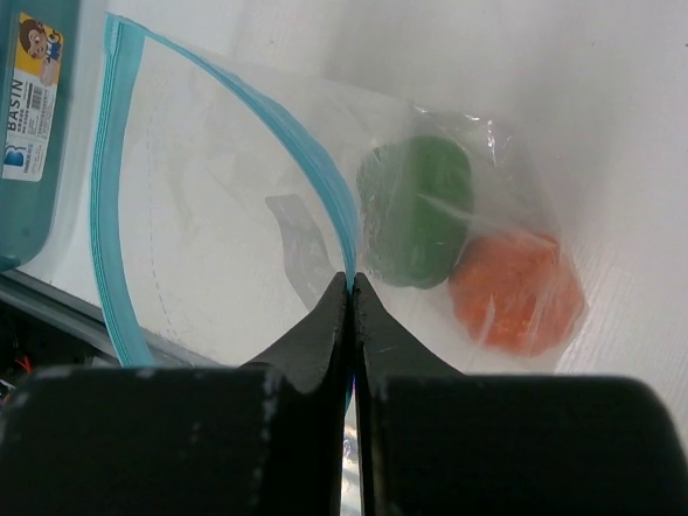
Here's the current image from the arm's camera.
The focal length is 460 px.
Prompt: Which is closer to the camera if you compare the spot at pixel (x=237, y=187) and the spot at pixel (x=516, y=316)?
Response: The spot at pixel (x=516, y=316), it seems.

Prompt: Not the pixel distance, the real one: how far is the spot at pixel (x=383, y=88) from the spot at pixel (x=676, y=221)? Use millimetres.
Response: About 232 mm apart.

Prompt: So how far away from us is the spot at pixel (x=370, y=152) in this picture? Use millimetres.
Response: I'd say 350 mm.

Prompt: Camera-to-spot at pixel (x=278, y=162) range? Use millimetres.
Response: 370 mm or so.

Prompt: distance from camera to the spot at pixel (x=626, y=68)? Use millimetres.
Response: I'd say 304 mm.

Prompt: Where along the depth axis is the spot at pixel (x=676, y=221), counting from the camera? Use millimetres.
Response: I'd estimate 306 mm.

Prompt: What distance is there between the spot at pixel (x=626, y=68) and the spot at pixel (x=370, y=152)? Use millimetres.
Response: Close to 189 mm.

